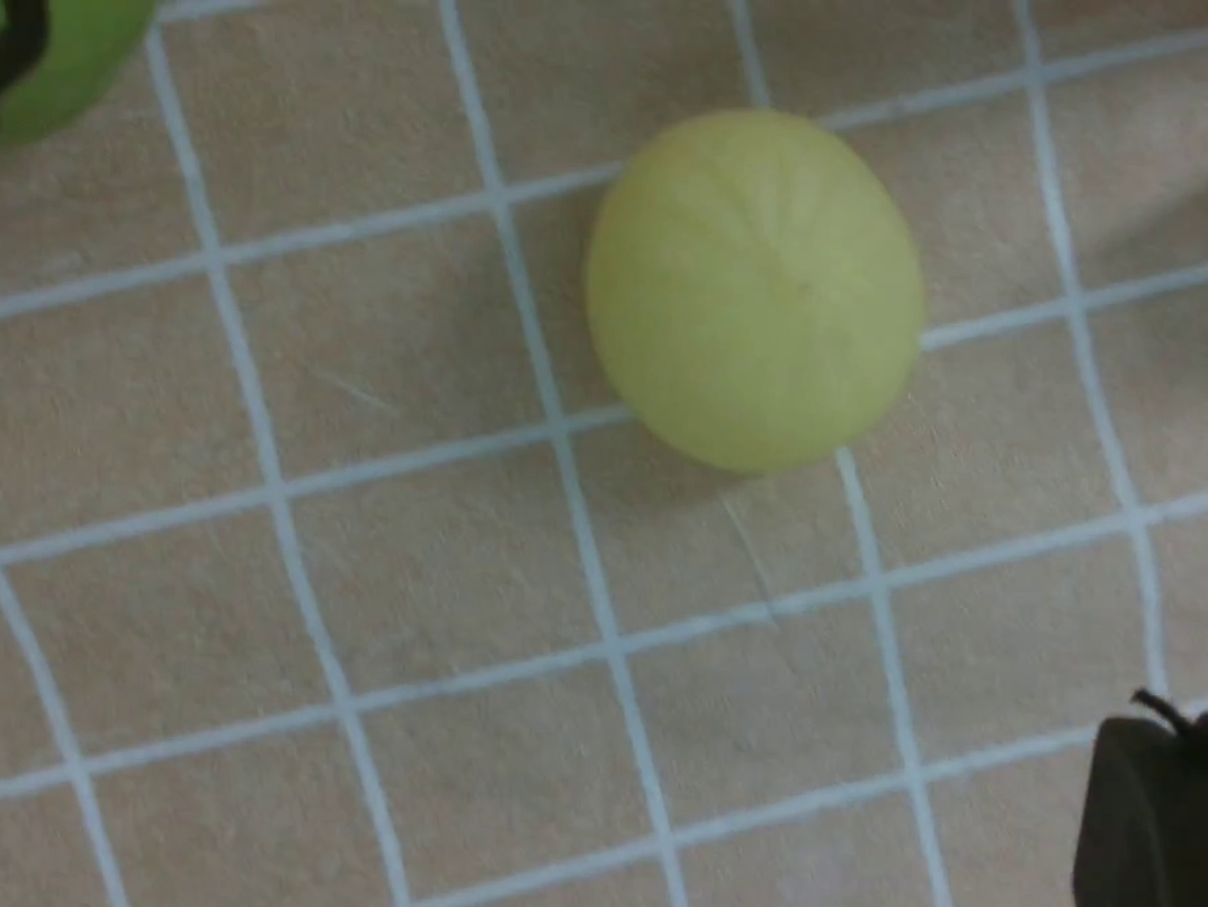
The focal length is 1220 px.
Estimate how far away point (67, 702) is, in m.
0.213
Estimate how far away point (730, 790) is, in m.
0.225
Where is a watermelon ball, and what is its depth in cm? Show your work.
Pixel: (752, 255)
Opposite edges: (656, 138), (846, 442)
Size in pixels = √((846 − 656)² + (442 − 138)²) = 358 px
Physical size ≈ 5.6 cm
Distance from the camera = focal length × physical size ÷ size in pixels = 1220 × 5.6 ÷ 358 = 19.1 cm
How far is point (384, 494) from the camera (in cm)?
21.4
